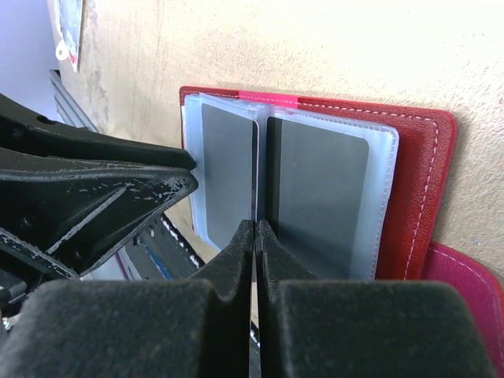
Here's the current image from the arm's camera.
**Question:** Is the separation between the grey credit card located at (x=316, y=164) and the tool tip below 10 centimeters? Answer yes or no.
**Answer:** Yes.

**Question:** how far to the red card holder located at (x=428, y=130) from the fingertips
(Unit: centimetres)
**Answer:** 8.6

